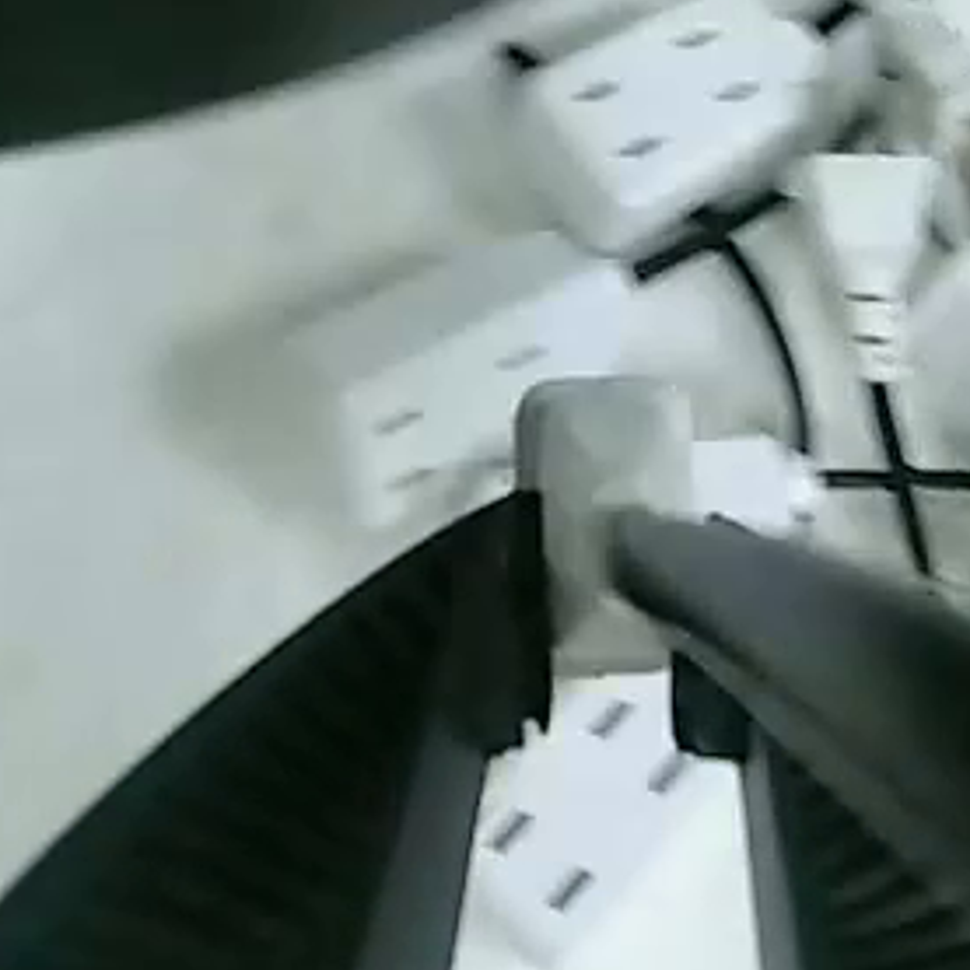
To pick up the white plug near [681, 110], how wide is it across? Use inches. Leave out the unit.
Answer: 1.3
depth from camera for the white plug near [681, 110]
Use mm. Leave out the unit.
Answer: 271
